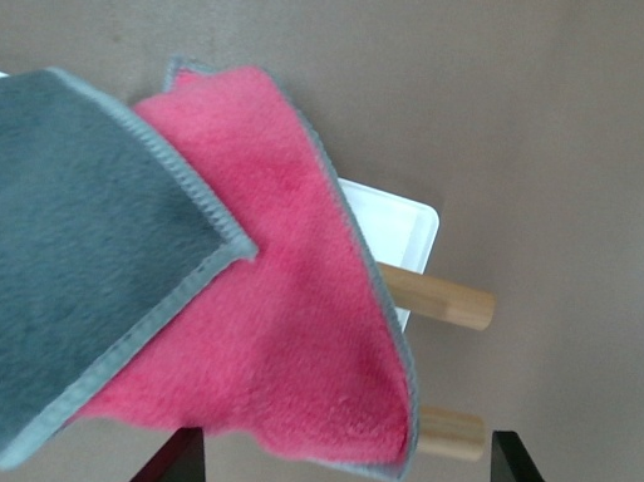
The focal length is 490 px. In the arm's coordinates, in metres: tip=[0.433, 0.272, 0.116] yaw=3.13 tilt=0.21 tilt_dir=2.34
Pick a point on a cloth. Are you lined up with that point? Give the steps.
Cloth: pixel (289, 354)
Spot straight below the gripper: (350, 440)
Error right in the image ≈ -0.018 m
Error up in the image ≈ 0.036 m
Image right, in the arm's axes = (cos(yaw), sin(yaw)) = (cos(3.13), sin(3.13)) = (-1.000, 0.012)
Image up, in the arm's axes = (-sin(yaw), cos(yaw)) = (-0.012, -1.000)
Move = error right × image right + error up × image up = -0.018 × (-1.000, 0.012) + 0.036 × (-0.012, -1.000) = (0.018, -0.036) m
Target = tip + move = (0.433, 0.272) + (0.018, -0.036) = (0.451, 0.236) m
Length of the move = √(0.018² + (-0.036)²) = 0.040 m
Lined up (within 0.02 m)? 0.040 ≥ 0.02, so no
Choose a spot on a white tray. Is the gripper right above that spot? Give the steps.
White tray: pixel (397, 225)
Spot straight below the gripper: (350, 440)
Error right in the image ≈ 0.039 m
Error up in the image ≈ 0.050 m
Image right, in the arm's axes = (cos(yaw), sin(yaw)) = (cos(3.13), sin(3.13)) = (-1.000, 0.012)
Image up, in the arm's axes = (-sin(yaw), cos(yaw)) = (-0.012, -1.000)
Move = error right × image right + error up × image up = 0.039 × (-1.000, 0.012) + 0.050 × (-0.012, -1.000) = (-0.040, -0.050) m
Target = tip + move = (0.433, 0.272) + (-0.040, -0.050) = (0.393, 0.222) m
Length of the move = √((-0.040)² + (-0.050)²) = 0.064 m
Lined up (within 0.02 m)? 0.064 ≥ 0.02, so no
